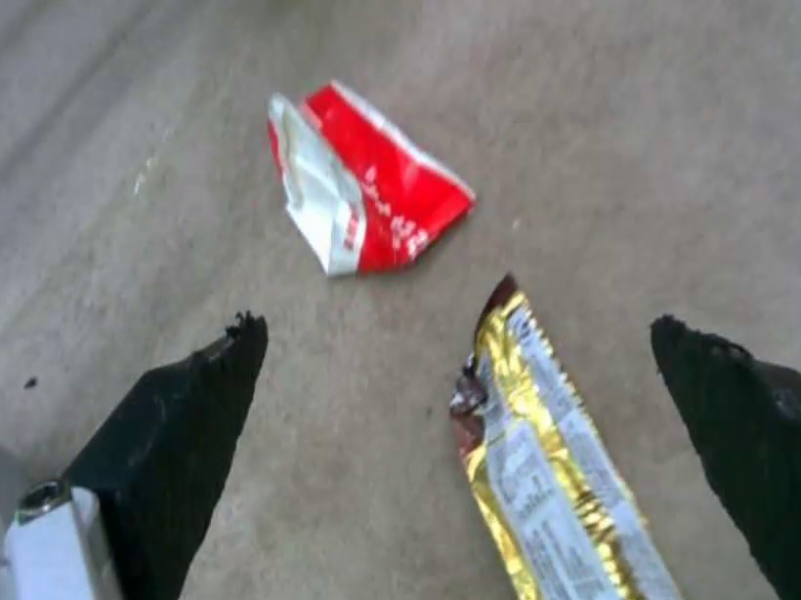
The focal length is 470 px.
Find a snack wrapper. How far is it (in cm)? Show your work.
Position in the image: (589, 576)
Edges: (485, 522), (607, 456)
Apparent size = √((607 - 485)² + (522 - 456)²) = 139 px
True size ≈ 7.0 cm
Distance from the camera = focal length · true size / apparent size = 470 · 7.0 / 139 = 23.7 cm
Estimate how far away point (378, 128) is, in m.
0.36
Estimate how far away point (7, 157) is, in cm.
51.8
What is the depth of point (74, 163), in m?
0.48
